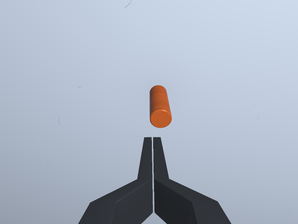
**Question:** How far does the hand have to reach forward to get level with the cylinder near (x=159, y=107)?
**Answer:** 41 millimetres

